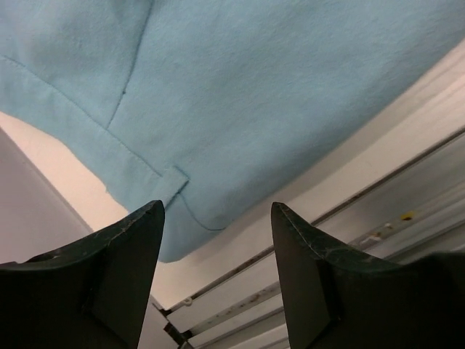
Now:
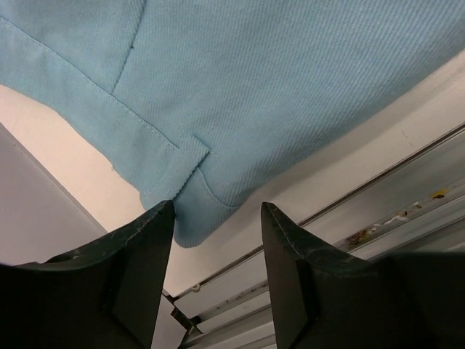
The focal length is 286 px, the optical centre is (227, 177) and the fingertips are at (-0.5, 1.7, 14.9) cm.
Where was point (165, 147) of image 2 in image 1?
[150, 175]
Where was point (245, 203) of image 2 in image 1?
[227, 228]
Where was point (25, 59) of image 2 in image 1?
[36, 98]
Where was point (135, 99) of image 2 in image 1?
[126, 134]
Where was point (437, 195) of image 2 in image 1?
[405, 218]
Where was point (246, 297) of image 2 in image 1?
[235, 311]
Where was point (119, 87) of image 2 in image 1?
[113, 124]
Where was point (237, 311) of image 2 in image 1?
[227, 326]
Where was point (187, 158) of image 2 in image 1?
[169, 185]
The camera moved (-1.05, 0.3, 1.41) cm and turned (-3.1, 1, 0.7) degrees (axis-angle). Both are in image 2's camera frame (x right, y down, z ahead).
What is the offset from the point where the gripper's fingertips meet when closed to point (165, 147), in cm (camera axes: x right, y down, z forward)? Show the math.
In image 1: (150, 175)
Lens distortion: too large to triangulate
Depth by eye ≈ 14.1 cm
Right of the camera = (x - centre x) × depth / focal length = (165 - 227) × 14.1 / 286 = -3.1 cm
Down from the camera = (y - centre y) × depth / focal length = (147 - 177) × 14.1 / 286 = -1.5 cm
From the fingertips = (right, down, depth) - fingertips = (-3.1, -1.5, 14.1) - (-0.5, 1.7, 14.9) = (-2.6, -3.2, -0.8) cm
Is that point where the fingertips would close? no
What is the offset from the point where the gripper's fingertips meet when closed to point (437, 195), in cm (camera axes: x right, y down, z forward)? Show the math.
In image 1: (405, 218)
Lens distortion: small
With the camera's turn undone = (405, 218) rotated by (3.1, -1, -0.7) degrees = (397, 200)
Shift in x = 397 - 437 = -40 px
Pixels from centre = 397 - 227 = 170 px
Depth = (focal length × move right - pixels from centre × move ahead) / shift = (286 × (-1.05) - 170 × 1.41) / (-40) = (-300.3 - 239.7) / (-40) = -540 / (-40) = 13.5 cm
Right of the camera ≈ 10.1 cm
Down from the camera ≈ 0.9 cm
From the fingertips = (right, down, depth) - fingertips = (10.1, 0.9, 13.5) - (-0.5, 1.7, 14.9) = (10.6, -0.8, -1.4) cm
Is that point where the fingertips would close? no
